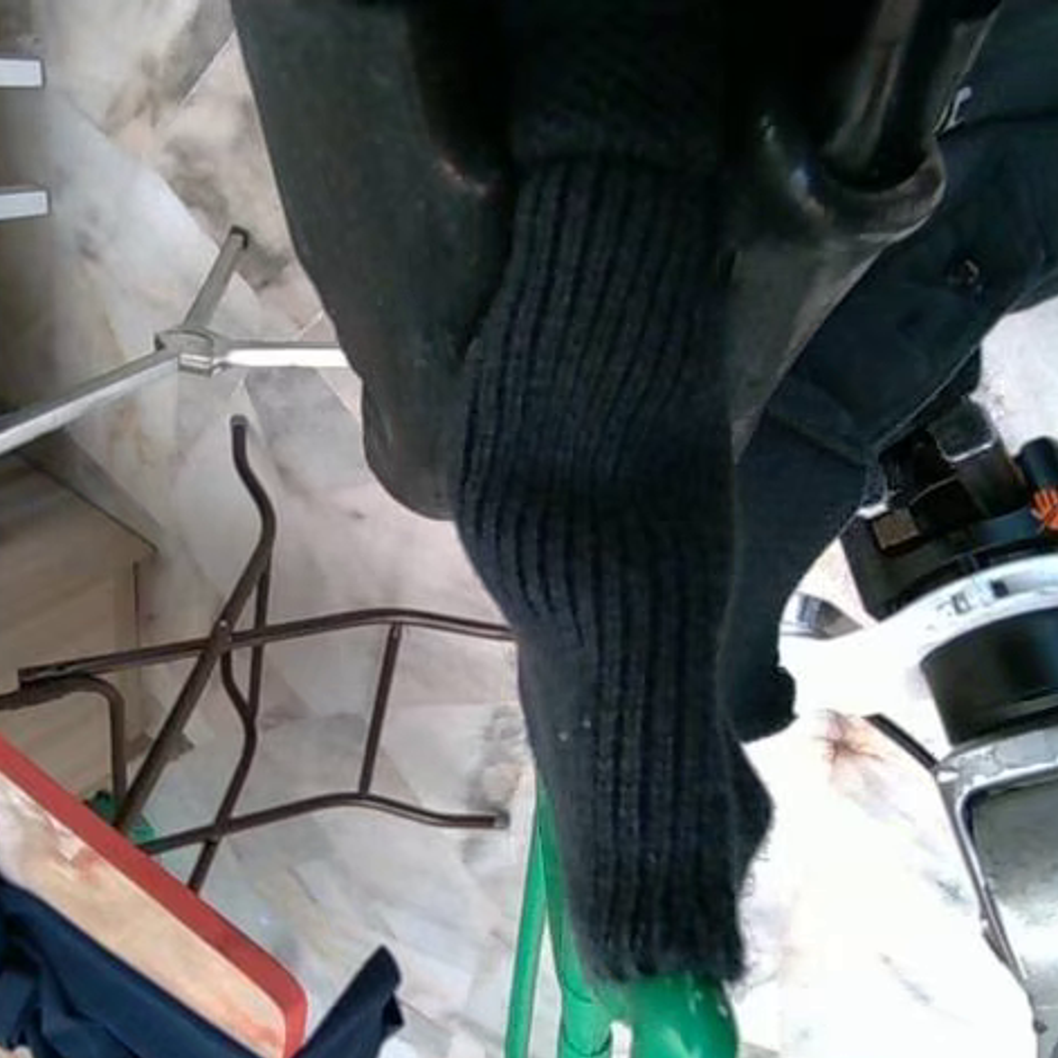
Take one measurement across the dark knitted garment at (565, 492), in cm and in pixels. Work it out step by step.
Physical span ≈ 1.9 cm
Edge pixels: (456, 499), (730, 483)
Span in pixels = √((730 − 456)² + (499 − 483)²) = 274 px
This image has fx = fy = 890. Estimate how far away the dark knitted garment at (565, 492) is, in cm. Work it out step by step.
Distance from the camera = focal length × physical span / span in pixels = 890 × 1.9 / 274 = 6.2 cm
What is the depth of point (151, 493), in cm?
149.1
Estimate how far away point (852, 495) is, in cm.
22.4
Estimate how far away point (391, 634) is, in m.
1.156
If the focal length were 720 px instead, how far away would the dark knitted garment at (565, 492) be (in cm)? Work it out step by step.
Distance from the camera = focal length × physical span / span in pixels = 720 × 1.9 / 274 = 5.0 cm
